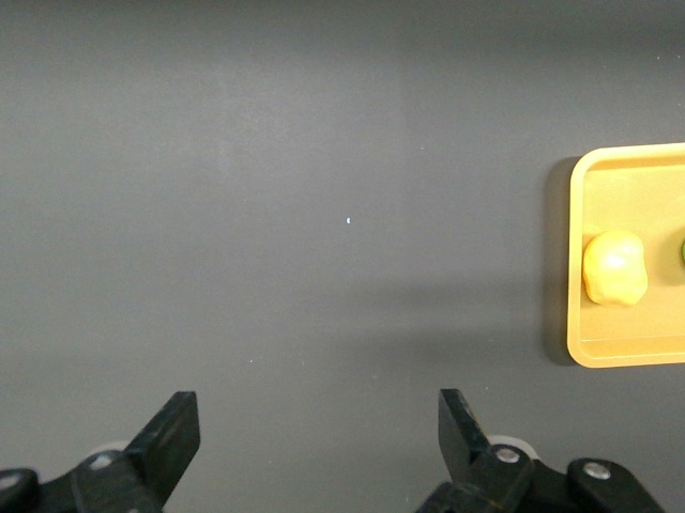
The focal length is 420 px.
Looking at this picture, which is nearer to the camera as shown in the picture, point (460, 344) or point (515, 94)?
point (515, 94)

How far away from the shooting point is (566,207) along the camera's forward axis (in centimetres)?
50.6

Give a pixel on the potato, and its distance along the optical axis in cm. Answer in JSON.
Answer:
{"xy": [613, 268], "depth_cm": 46.2}

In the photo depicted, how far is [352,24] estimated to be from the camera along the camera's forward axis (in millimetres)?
473

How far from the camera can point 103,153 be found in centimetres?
49.5

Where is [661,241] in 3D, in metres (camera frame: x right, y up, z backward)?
(0.391, 0.025, -0.508)

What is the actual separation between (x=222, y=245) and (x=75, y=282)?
7.66 inches

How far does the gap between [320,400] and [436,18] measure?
487mm

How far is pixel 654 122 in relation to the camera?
0.490 meters

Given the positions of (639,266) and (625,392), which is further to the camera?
(625,392)

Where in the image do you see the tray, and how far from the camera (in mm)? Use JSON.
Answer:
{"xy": [632, 347], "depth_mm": 518}

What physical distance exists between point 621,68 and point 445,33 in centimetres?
21.0

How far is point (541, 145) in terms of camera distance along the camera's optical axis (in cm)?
49.4

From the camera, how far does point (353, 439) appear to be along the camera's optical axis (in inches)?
21.83

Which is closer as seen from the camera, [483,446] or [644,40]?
[483,446]

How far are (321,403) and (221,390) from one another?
0.437ft

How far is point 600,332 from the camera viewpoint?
0.528 m

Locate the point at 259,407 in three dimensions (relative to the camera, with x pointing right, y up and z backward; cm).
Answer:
(-11.4, -19.4, -54.7)

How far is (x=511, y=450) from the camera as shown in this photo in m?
0.108
